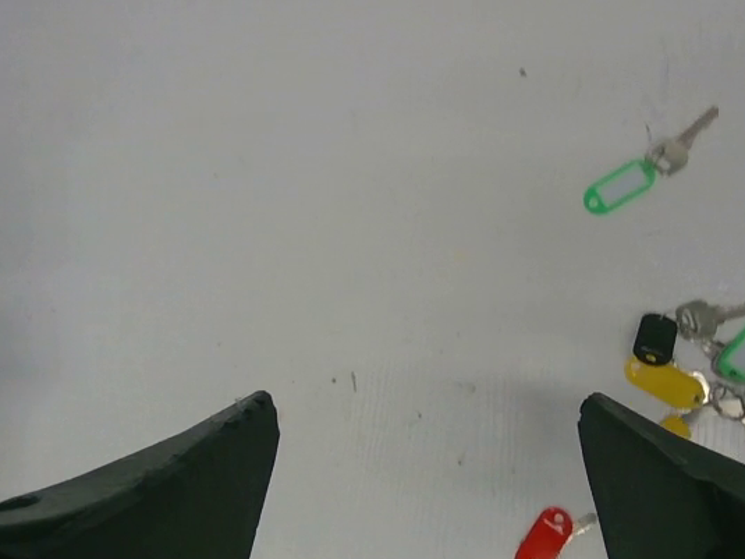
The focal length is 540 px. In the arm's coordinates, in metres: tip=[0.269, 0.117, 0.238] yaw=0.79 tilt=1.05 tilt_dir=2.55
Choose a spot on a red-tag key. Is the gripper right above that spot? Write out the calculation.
Red-tag key: at (543, 545)
Spot straight below the gripper: (536, 409)
Gap right in the image ≈ 0.003 m
Gap up in the image ≈ -0.087 m
Image right, in the arm's axes = (cos(yaw), sin(yaw)) = (cos(0.79), sin(0.79)) = (0.704, 0.710)
Image up, in the arm's axes = (-sin(yaw), cos(yaw)) = (-0.710, 0.704)
Move = gap right × image right + gap up × image up = 0.003 × (0.704, 0.710) + (-0.087) × (-0.710, 0.704) = (0.064, -0.059) m
Goal = tip + move = (0.269, 0.117) + (0.064, -0.059) = (0.333, 0.058) m
Distance to move = √(0.064² + (-0.059)²) = 0.087 m
Lined up (within 0.02 m)? 0.087 ≥ 0.02, so no
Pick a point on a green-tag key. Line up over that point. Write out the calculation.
Green-tag key: at (620, 186)
Spot straight below the gripper: (536, 409)
Gap right in the image ≈ 0.060 m
Gap up in the image ≈ 0.147 m
Image right, in the arm's axes = (cos(yaw), sin(yaw)) = (cos(0.79), sin(0.79)) = (0.704, 0.710)
Image up, in the arm's axes = (-sin(yaw), cos(yaw)) = (-0.710, 0.704)
Move = gap right × image right + gap up × image up = 0.060 × (0.704, 0.710) + 0.147 × (-0.710, 0.704) = (-0.062, 0.146) m
Goal = tip + move = (0.269, 0.117) + (-0.062, 0.146) = (0.207, 0.263) m
Distance to move = √((-0.062)² + 0.146²) = 0.159 m
Lined up before moving (within 0.02 m)? 0.159 ≥ 0.02, so no
